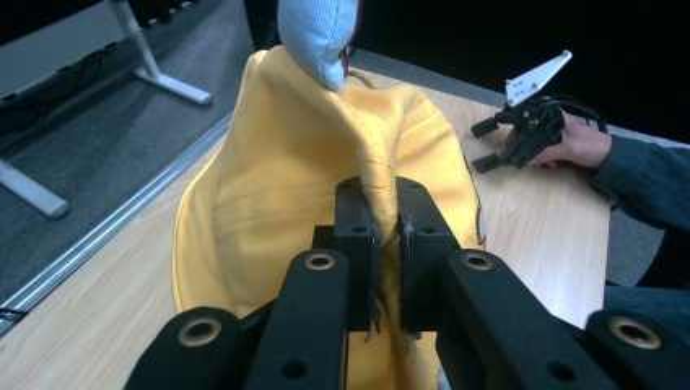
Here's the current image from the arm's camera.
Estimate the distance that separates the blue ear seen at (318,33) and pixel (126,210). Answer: about 137.6 cm
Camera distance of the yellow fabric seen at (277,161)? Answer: about 14.3 cm
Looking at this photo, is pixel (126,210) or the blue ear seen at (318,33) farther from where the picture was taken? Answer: pixel (126,210)
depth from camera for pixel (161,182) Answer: about 130.8 cm
